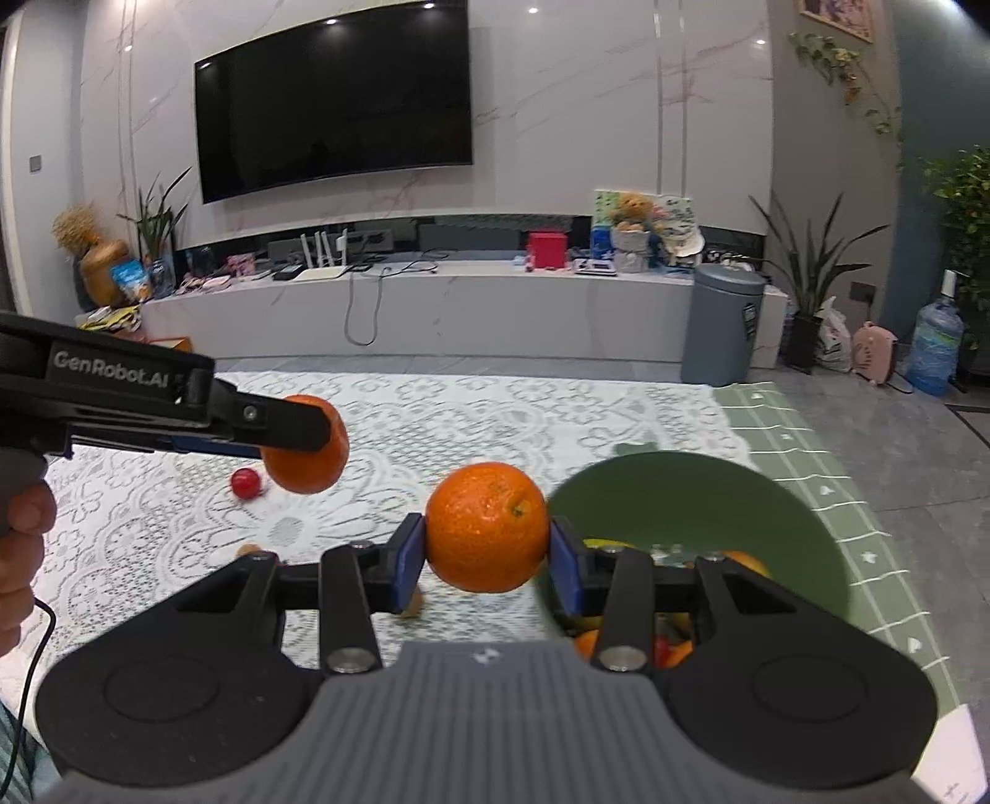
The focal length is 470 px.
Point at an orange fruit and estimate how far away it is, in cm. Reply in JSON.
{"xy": [486, 512], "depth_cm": 13.0}
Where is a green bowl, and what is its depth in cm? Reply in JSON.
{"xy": [703, 503], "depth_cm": 31.2}
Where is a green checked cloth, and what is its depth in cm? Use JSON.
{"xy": [789, 453], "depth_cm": 43.9}
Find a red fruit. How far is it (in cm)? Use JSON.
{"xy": [245, 481], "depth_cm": 39.4}
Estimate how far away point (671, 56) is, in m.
1.272
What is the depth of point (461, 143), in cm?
147.7
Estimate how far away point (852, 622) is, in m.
0.246
